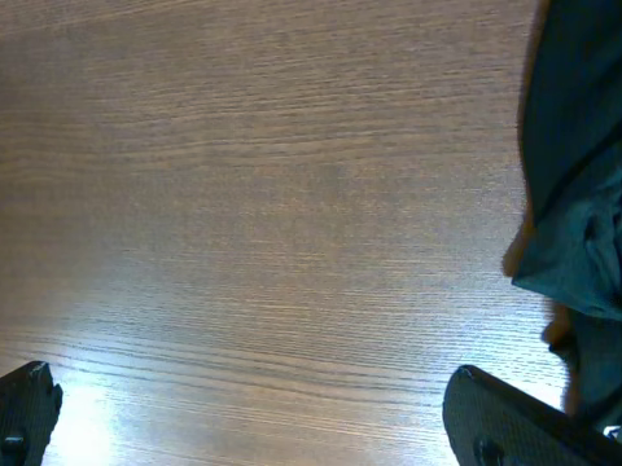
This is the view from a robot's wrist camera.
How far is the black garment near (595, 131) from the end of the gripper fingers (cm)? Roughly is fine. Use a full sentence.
The Euclidean distance from the gripper fingertips to the black garment near (595, 131) is 24 cm.
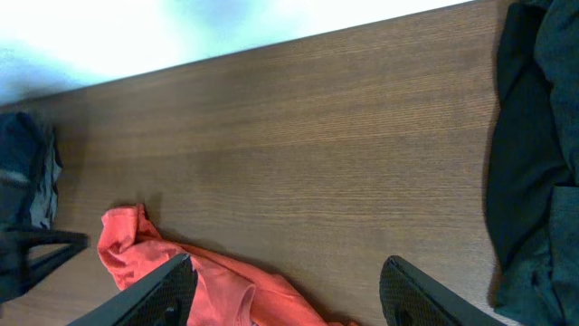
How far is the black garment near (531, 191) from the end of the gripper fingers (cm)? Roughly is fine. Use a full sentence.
The Euclidean distance from the gripper fingertips to the black garment near (531, 191) is 30 cm.
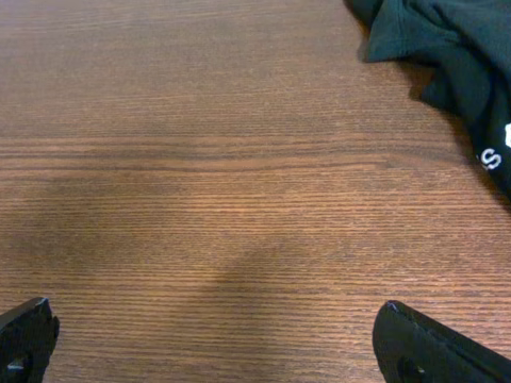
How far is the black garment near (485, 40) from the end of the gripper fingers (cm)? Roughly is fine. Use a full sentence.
The Euclidean distance from the gripper fingertips to the black garment is 22 cm.
